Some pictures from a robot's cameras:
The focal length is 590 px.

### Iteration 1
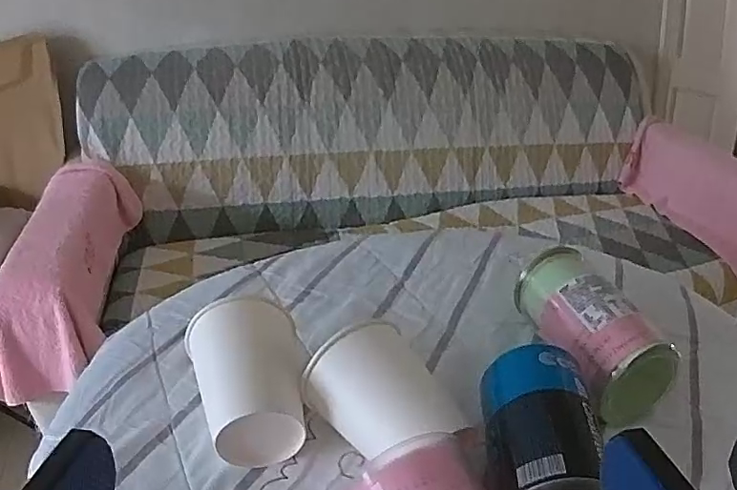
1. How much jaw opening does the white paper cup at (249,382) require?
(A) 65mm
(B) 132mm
A

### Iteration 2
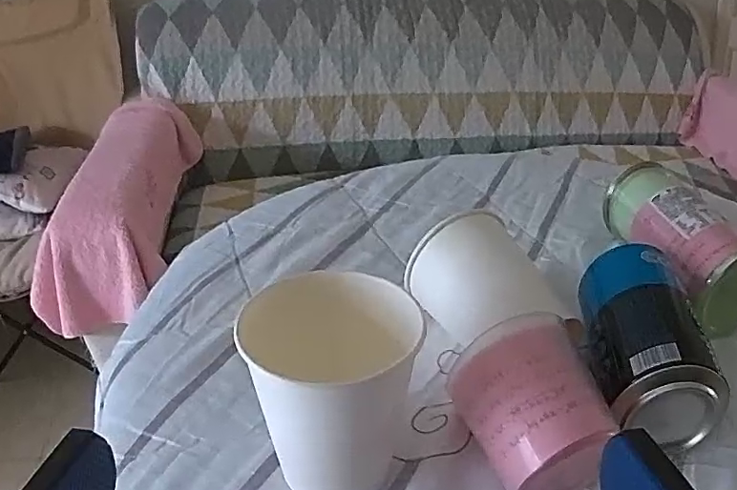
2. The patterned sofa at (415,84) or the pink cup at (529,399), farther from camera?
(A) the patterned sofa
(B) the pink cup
A
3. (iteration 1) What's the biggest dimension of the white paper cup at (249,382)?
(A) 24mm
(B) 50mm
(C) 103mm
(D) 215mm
C
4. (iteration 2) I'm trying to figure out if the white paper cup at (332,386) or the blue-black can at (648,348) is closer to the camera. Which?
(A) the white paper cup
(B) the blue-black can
A
